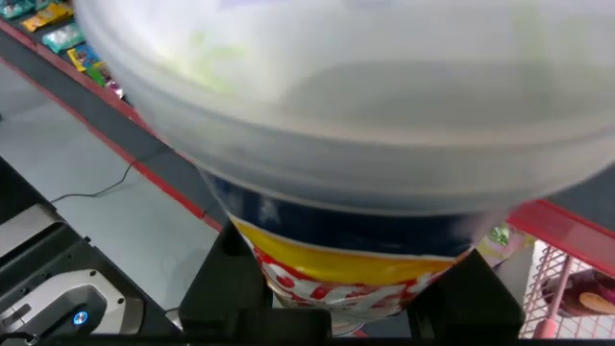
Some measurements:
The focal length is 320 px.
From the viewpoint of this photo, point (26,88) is 1671 mm away.
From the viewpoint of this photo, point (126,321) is 374 mm away.
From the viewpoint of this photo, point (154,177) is 1325 mm away.
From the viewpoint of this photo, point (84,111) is 1483 mm away.
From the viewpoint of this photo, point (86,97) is 1516 mm away.
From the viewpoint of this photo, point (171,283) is 1152 mm away.
